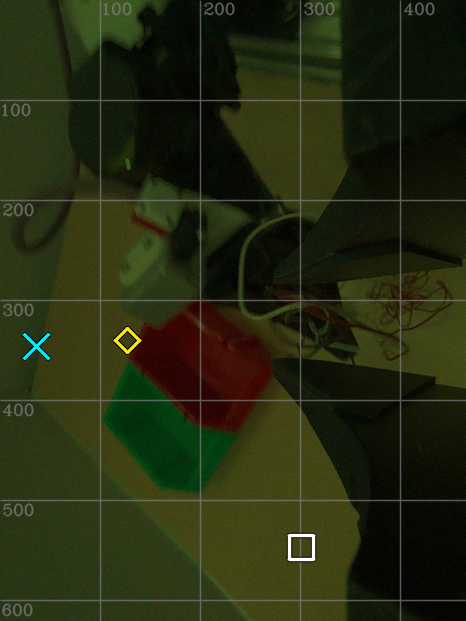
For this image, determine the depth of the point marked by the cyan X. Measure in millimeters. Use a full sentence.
In camera coordinates, the point marked by the cyan X has a depth of 825 mm.
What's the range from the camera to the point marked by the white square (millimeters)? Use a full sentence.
In camera coordinates, the point marked by the white square has a depth of 497 mm.
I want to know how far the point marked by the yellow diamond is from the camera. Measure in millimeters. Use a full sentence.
The distance from the camera to the point marked by the yellow diamond comes out to 653 mm.
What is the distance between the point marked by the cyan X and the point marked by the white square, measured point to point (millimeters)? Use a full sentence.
The distance of the point marked by the cyan X from the point marked by the white square is about 660 mm.
